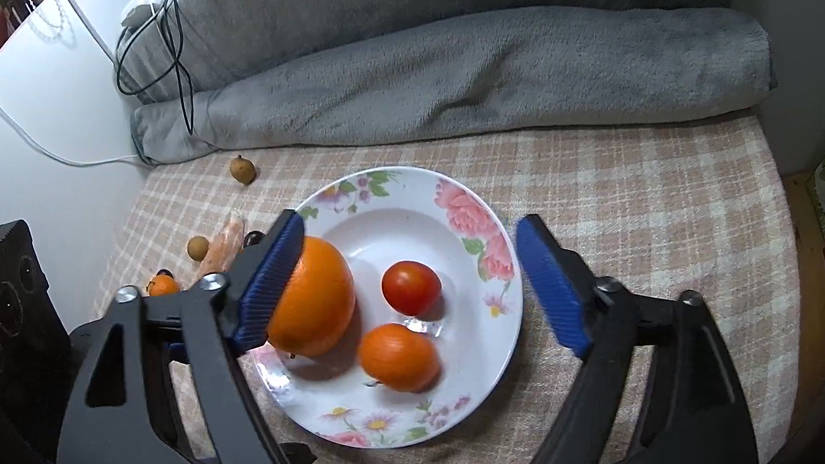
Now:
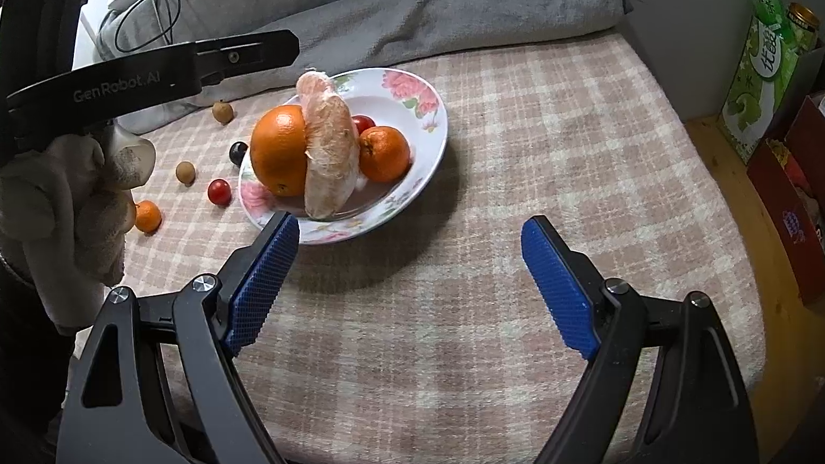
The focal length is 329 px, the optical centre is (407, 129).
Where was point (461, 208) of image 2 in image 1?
[514, 409]
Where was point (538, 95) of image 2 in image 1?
[651, 233]
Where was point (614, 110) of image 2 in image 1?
[738, 265]
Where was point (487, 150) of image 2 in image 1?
hidden
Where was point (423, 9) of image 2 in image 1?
[501, 65]
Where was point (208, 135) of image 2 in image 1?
[229, 194]
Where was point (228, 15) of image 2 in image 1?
[242, 47]
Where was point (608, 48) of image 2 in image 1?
[743, 143]
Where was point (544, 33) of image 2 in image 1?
[668, 115]
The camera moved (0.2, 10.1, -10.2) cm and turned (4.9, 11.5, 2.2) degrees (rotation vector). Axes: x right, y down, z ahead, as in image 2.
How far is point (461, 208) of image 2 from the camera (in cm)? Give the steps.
Match in image 1: (514, 409)
Lens distortion: too large to triangulate
Estimated depth ≈ 21.4 cm
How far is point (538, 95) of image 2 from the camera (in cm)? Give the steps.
Match in image 1: (651, 233)
Lens distortion: too large to triangulate
Estimated depth ≈ 27.1 cm
